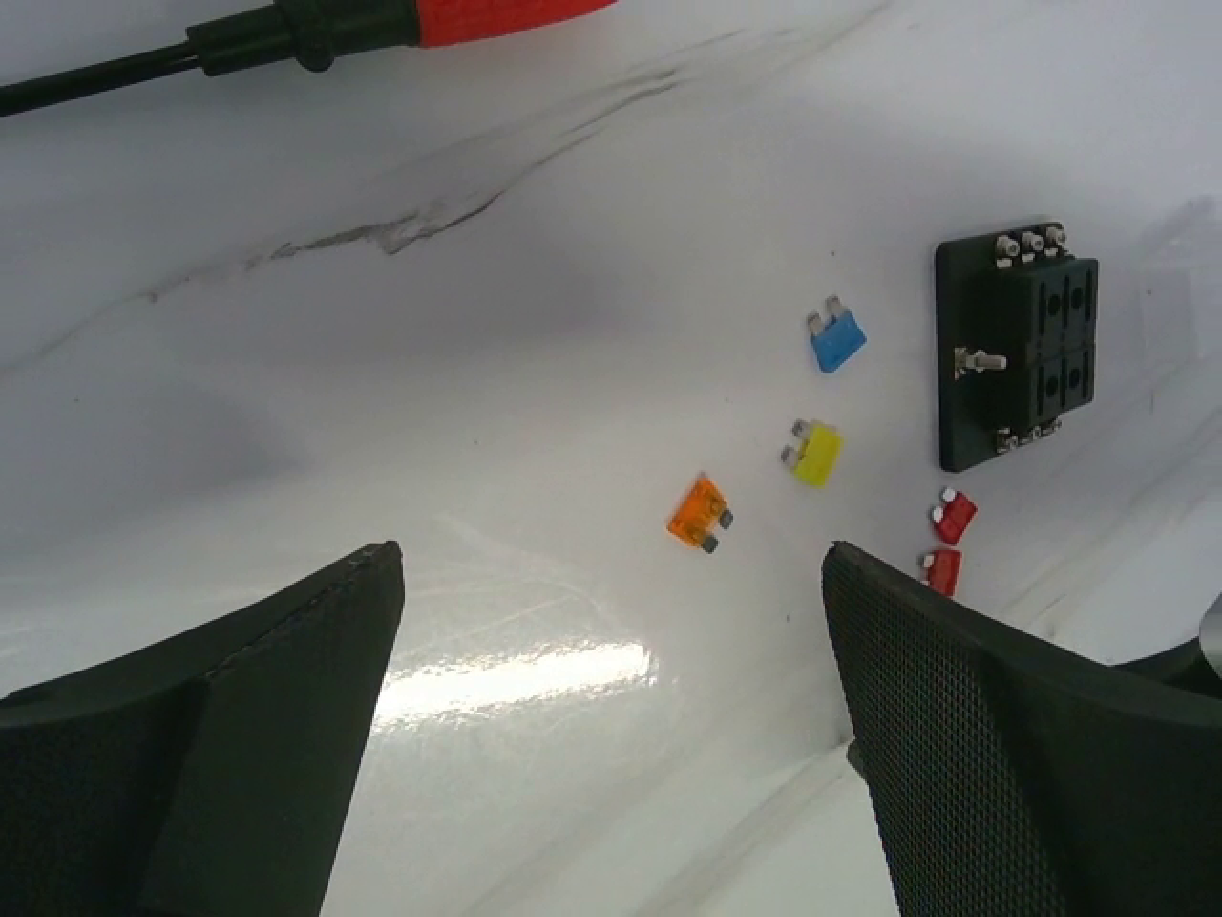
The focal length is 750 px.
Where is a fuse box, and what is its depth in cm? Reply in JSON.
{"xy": [1016, 369], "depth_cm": 27.0}
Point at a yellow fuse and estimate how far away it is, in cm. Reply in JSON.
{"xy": [816, 453], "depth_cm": 24.7}
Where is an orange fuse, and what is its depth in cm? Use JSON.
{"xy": [701, 512], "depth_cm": 22.8}
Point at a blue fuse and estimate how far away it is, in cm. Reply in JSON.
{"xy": [835, 339], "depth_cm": 24.2}
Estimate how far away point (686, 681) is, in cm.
23.9
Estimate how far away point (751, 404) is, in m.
0.232
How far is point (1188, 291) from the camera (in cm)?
35.6
